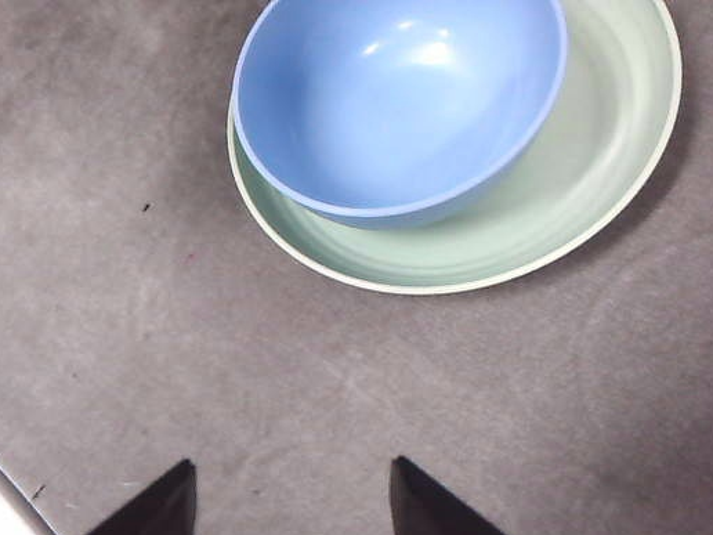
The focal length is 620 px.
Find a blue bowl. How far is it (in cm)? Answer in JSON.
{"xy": [382, 111], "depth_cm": 30.9}
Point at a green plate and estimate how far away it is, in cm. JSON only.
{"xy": [603, 138], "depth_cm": 27.8}
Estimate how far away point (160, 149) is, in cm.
35.1
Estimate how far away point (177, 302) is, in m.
0.320
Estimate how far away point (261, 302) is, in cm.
30.8
